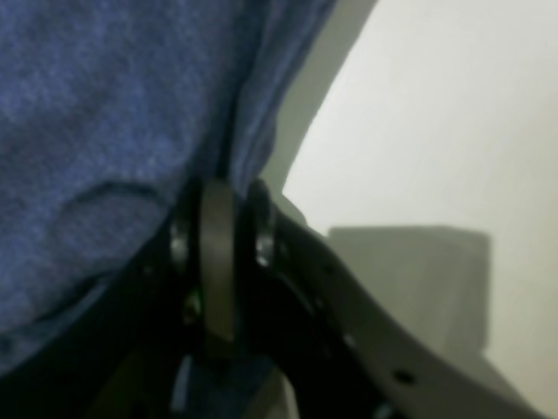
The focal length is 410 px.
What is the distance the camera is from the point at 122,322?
0.066 meters

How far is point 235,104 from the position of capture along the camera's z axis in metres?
0.107

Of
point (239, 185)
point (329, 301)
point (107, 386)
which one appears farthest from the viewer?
point (239, 185)

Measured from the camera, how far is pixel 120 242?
11.5 cm

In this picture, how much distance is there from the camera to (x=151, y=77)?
10.6cm

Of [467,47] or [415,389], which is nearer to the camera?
[415,389]

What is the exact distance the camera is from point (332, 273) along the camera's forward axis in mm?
81

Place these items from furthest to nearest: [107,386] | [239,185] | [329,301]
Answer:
[239,185], [329,301], [107,386]

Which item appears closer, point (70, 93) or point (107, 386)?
point (107, 386)

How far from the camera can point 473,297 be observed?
0.117m

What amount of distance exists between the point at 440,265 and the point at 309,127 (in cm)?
5.2

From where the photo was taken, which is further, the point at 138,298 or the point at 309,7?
the point at 309,7

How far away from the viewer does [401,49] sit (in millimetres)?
108

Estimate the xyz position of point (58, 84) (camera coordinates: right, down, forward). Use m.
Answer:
(-0.057, -0.032, 0.105)

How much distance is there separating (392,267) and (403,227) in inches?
0.46

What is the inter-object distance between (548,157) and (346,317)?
0.076m

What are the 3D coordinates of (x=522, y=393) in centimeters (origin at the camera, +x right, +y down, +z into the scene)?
(7.1, 5.3, 12.0)

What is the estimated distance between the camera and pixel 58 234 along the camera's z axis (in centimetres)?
11.4

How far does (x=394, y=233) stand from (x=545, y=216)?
39 mm

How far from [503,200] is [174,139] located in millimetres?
88

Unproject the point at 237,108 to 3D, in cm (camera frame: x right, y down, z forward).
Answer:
(-1.1, -2.6, 10.6)

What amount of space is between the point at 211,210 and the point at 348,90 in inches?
1.92

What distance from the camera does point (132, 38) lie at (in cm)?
10.4
